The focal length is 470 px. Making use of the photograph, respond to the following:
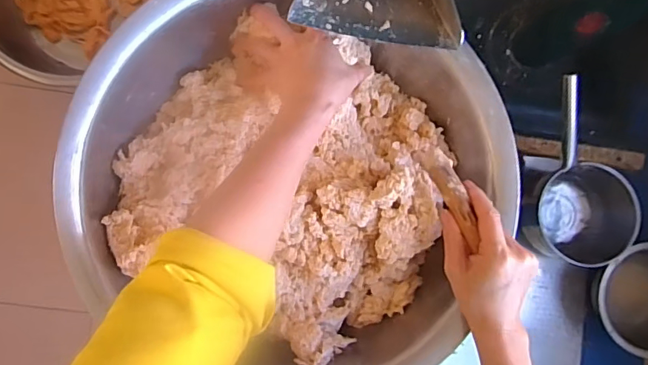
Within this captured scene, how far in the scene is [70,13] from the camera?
50.34 inches

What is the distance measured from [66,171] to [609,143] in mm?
874

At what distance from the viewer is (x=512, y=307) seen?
43.9 cm

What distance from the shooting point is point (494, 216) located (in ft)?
1.411

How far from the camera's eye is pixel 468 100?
1.664 ft

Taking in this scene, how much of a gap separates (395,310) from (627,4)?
45.9cm

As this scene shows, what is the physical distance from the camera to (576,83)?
0.702 meters

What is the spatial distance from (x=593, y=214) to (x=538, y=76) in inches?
10.17

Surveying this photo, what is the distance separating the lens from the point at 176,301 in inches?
10.61

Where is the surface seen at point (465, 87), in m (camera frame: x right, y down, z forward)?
(0.147, -0.100, 0.502)

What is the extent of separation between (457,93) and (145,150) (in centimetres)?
34.9

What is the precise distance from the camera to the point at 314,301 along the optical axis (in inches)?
19.96

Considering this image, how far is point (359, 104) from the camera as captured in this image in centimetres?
55.2

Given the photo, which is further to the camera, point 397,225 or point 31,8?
point 31,8

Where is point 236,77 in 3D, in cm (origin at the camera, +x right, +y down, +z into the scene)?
(-10.2, -12.1, 53.3)

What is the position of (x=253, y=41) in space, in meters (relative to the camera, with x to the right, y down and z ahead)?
(-0.080, -0.157, 0.515)

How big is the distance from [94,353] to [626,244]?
816 mm

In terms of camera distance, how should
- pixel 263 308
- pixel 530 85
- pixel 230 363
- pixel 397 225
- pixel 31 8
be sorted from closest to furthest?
1. pixel 230 363
2. pixel 263 308
3. pixel 397 225
4. pixel 530 85
5. pixel 31 8

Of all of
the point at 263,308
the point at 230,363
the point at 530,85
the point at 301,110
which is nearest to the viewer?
the point at 230,363

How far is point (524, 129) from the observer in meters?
0.861

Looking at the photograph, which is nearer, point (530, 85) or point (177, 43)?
point (177, 43)

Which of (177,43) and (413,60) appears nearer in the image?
(177,43)

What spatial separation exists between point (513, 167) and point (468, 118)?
0.071m
